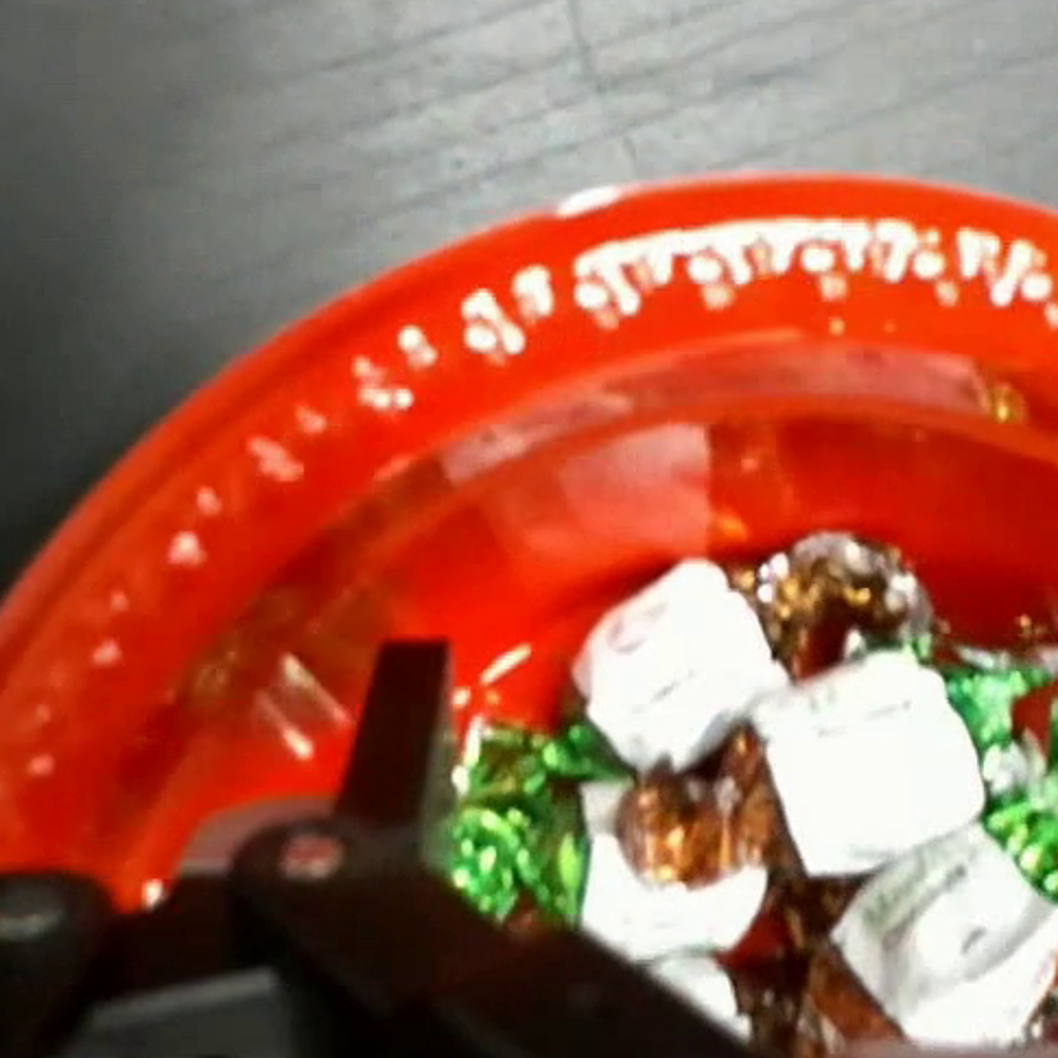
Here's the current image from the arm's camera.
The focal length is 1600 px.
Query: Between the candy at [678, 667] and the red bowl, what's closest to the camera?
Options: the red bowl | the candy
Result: the red bowl
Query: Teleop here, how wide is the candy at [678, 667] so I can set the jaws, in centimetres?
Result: 2.2 cm.
